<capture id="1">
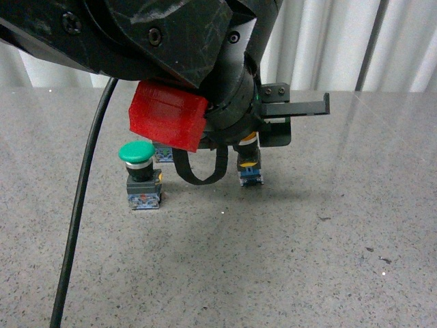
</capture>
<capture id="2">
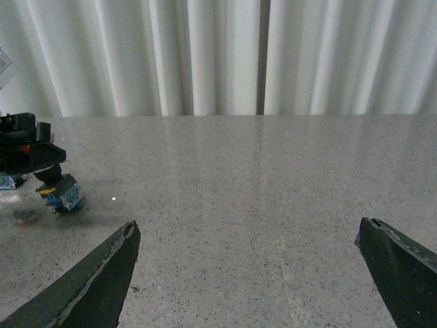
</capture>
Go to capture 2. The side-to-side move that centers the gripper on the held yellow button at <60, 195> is 197 millimeters to the left.
